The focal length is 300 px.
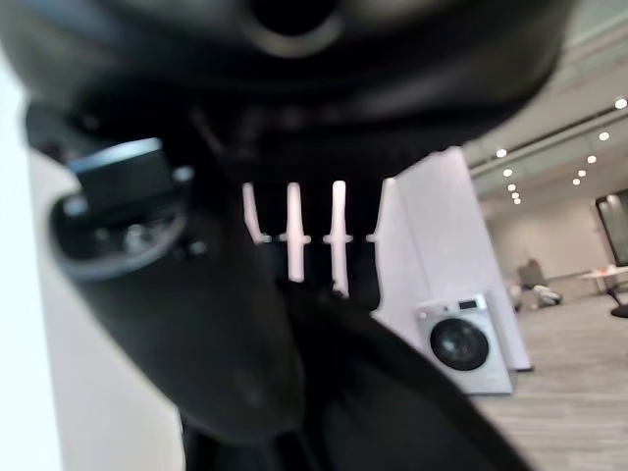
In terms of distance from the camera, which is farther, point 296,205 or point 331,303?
point 296,205

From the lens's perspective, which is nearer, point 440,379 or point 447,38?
point 447,38

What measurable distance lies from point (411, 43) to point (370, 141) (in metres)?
0.019

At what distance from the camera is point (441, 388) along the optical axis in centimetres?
8.4

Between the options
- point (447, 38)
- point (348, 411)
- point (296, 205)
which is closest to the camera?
point (447, 38)

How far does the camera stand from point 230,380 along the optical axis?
0.218 feet

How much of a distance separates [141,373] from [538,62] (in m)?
0.106

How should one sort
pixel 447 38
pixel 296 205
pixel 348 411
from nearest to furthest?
pixel 447 38, pixel 348 411, pixel 296 205

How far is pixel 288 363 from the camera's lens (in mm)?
76

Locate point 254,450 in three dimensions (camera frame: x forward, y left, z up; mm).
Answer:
(79, 15, -55)

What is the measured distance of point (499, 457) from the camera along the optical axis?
0.078 meters

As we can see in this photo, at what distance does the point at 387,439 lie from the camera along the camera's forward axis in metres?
0.077

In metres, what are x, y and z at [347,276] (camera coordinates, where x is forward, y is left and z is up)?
(0.126, -0.016, -0.013)

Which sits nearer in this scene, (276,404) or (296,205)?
(276,404)

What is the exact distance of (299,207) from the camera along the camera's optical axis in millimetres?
123

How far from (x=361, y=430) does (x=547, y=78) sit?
99 mm

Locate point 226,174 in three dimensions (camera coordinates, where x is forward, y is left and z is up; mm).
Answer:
(64, 19, 16)

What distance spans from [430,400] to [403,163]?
0.211 feet

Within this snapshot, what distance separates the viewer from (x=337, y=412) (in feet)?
0.262

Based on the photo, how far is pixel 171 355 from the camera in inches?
2.39

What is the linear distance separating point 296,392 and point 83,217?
0.062 m

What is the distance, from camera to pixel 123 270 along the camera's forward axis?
0.051m
